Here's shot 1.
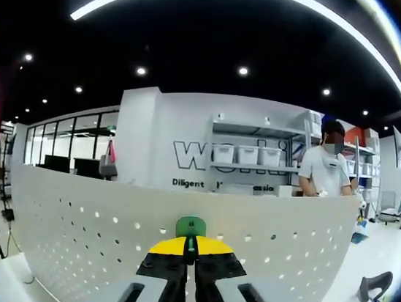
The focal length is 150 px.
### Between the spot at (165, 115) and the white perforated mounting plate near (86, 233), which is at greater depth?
The spot at (165, 115)

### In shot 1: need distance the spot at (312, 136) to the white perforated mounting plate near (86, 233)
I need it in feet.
8.7 feet

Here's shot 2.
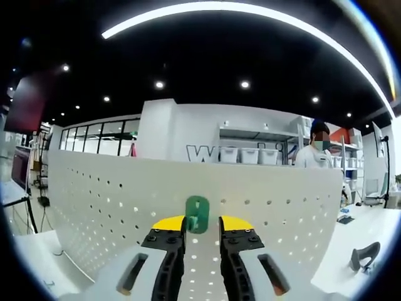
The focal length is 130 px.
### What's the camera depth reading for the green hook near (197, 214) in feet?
0.4 feet

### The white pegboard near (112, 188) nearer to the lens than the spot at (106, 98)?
Yes

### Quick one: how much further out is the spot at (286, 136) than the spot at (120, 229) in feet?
6.3 feet

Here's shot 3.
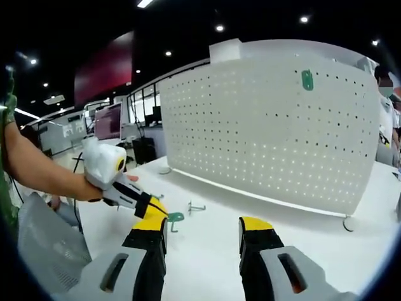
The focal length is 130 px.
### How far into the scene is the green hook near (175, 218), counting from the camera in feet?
0.8 feet

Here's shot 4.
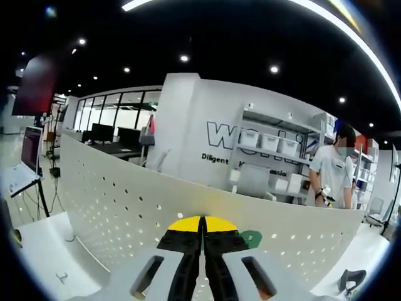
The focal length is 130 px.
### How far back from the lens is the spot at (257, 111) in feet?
5.9 feet

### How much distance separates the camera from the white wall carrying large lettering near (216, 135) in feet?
8.3 feet

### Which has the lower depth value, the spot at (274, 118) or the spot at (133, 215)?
The spot at (133, 215)

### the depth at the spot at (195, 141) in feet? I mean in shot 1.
8.6 feet

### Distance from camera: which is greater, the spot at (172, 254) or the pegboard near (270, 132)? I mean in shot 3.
The pegboard near (270, 132)

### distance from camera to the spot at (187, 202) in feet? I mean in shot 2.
0.4 feet

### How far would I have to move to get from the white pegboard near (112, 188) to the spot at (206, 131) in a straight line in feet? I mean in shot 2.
8.5 feet

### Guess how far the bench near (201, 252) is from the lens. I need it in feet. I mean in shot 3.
0.7 feet

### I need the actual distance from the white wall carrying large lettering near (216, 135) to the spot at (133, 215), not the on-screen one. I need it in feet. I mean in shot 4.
8.1 feet

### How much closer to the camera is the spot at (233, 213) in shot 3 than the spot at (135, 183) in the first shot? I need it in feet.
6.6 feet

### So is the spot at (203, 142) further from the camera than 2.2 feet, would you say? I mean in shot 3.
No

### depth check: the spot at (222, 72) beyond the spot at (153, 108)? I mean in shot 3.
No

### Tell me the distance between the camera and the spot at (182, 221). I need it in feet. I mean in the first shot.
0.4 feet

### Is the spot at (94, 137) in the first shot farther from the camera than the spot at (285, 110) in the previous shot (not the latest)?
Yes

